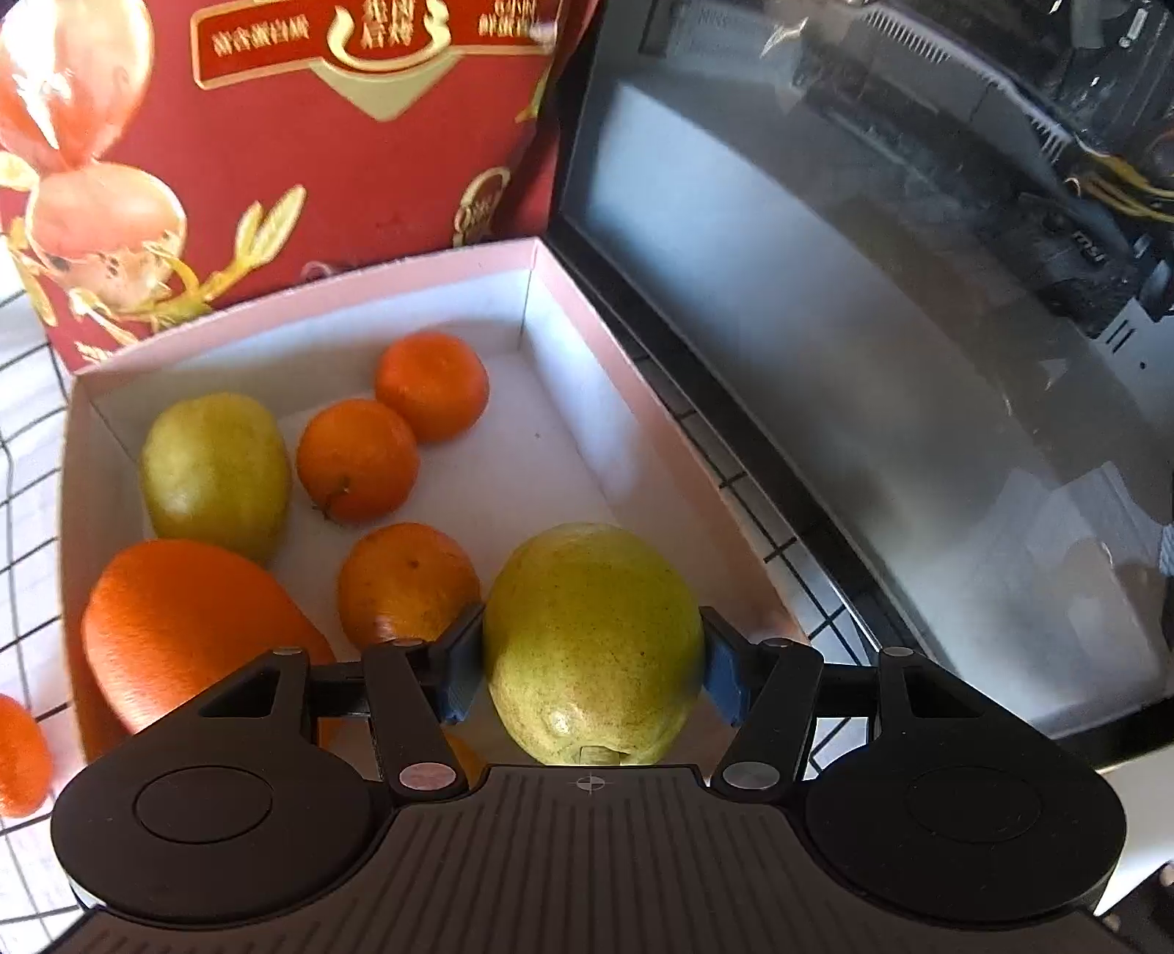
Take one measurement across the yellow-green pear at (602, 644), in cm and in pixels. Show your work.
True size ~ 5.1 cm
Endpoints: (483, 644), (704, 644)
Apparent size = 704 - 483 = 221 px
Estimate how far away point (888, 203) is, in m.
0.14
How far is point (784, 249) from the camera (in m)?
0.17
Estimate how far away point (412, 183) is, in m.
0.16
